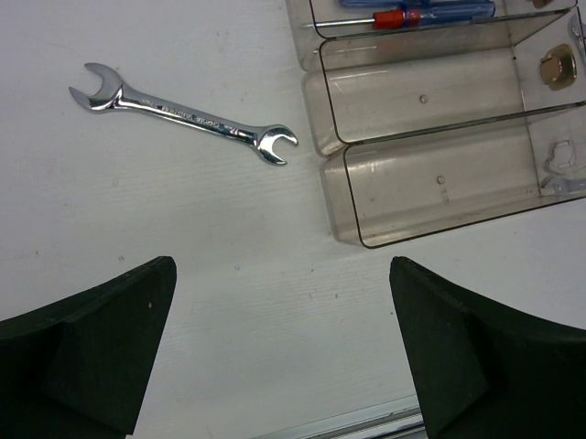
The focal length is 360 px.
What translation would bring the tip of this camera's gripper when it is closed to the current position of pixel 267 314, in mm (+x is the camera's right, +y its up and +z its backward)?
(-18, -60, -155)

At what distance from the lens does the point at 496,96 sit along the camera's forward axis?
13.70 inches

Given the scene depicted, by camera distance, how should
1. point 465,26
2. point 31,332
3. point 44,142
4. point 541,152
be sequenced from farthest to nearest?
point 541,152 > point 465,26 > point 44,142 > point 31,332

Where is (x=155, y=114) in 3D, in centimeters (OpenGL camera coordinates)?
(-11.4, 8.9, -28.9)

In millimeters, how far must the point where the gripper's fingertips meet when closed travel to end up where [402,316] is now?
52

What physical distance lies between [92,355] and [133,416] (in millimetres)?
36

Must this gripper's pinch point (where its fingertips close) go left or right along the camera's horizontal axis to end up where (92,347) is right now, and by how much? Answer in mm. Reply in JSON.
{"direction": "left", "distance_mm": 46}

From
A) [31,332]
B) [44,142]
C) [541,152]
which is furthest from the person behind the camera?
[541,152]

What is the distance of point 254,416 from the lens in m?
0.301

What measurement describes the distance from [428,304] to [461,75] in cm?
31.2

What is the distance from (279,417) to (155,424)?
0.102 meters

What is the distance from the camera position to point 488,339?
7.4cm

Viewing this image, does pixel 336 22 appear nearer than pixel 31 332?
No

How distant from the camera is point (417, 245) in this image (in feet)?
1.085

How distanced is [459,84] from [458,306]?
0.318 meters

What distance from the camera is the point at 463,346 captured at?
0.085 meters

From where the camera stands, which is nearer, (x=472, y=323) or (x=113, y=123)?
(x=472, y=323)

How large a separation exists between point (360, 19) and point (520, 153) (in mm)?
204

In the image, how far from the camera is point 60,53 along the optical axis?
278 mm

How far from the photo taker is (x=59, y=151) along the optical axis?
27.6 cm

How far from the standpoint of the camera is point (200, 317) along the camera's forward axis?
0.294 m

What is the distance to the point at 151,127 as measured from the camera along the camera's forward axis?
28.9cm

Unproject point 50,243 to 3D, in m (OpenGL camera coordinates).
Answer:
(-0.189, -0.015, -0.274)

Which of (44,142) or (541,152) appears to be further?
(541,152)

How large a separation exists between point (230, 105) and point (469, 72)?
0.232m

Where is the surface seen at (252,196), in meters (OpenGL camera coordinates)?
(-0.036, 0.024, -0.303)

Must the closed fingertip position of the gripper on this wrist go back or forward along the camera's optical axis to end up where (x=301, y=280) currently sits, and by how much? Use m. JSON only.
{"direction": "forward", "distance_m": 0.161}
